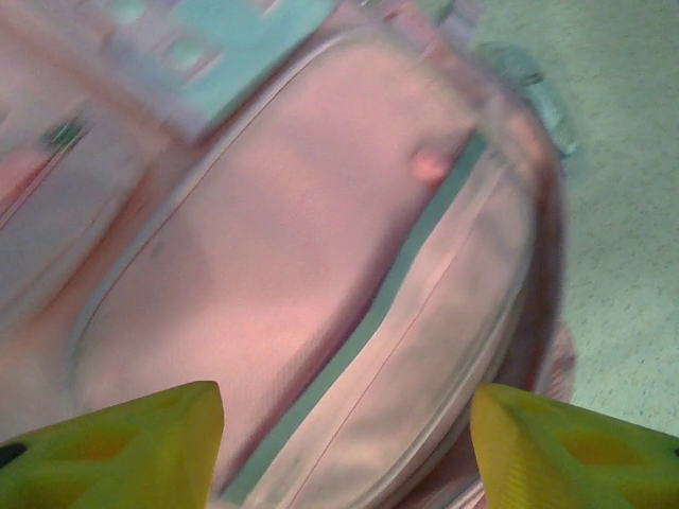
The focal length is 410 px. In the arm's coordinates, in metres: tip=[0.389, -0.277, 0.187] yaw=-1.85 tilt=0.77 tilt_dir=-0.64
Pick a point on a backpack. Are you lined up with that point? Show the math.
Backpack: pixel (289, 202)
Spot straight below the gripper: (275, 380)
Offset right in the image ≈ 0.003 m
Offset up in the image ≈ 0.082 m
Image right, in the arm's axes = (cos(yaw), sin(yaw)) = (cos(-1.85), sin(-1.85)) = (-0.276, -0.961)
Image up, in the arm's axes = (-sin(yaw), cos(yaw)) = (0.961, -0.276)
Move = offset right × image right + offset up × image up = 0.003 × (-0.276, -0.961) + 0.082 × (0.961, -0.276) = (0.078, -0.026) m
New position = tip + move = (0.389, -0.277) + (0.078, -0.026) = (0.467, -0.303) m
Distance to move = √(0.078² + (-0.026)²) = 0.082 m
Lined up (within 0.02 m)? 0.082 ≥ 0.02, so no
